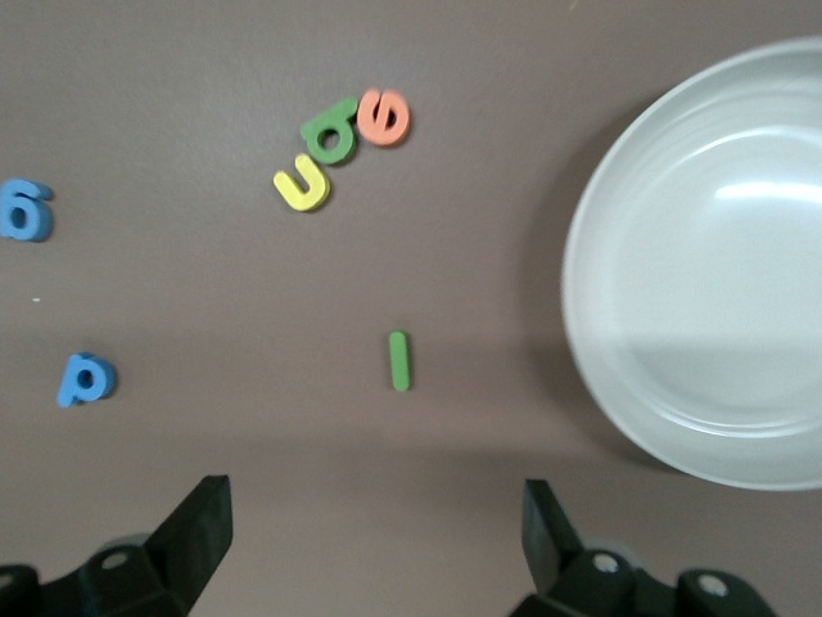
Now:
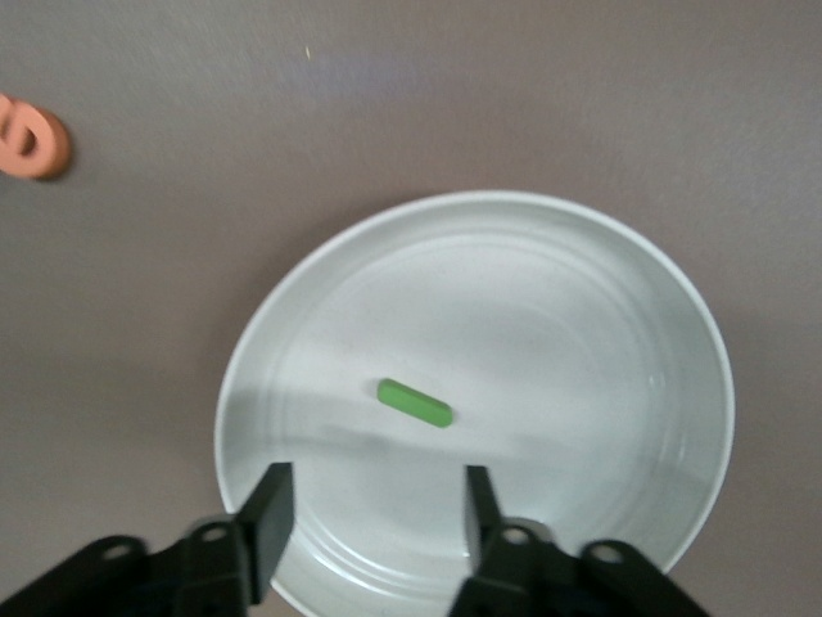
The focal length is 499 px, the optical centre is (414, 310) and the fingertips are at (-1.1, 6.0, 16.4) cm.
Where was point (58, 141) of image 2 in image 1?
[408, 112]
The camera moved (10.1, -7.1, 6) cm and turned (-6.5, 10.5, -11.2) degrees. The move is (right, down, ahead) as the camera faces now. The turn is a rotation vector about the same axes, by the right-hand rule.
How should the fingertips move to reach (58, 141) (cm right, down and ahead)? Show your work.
In image 1: (408, 112)
Lens distortion: small
Corrected for the turn = (408, 112) rotated by (6.5, -10.5, 11.2) degrees = (360, 34)
Shift in x = 360 - 58 = 302 px
Pixels from centre = 360 - 414 = -54 px
Depth = (focal length · move right - pixels from centre · move ahead) / shift = (499 · 10.1 - (-54) · 6) / 302 = (5039.9 - (-324)) / 302 = 5363.9 / 302 = 17.8 cm
Right of the camera ≈ -12.9 cm
Down from the camera ≈ -6.1 cm
From the fingertips = (right, down, depth) - fingertips = (-12.9, -6.1, 17.8) - (-1.1, 6.0, 16.4) = (-11.8, -12.1, 1.4) cm
Would closing now pinch that exact spot? no
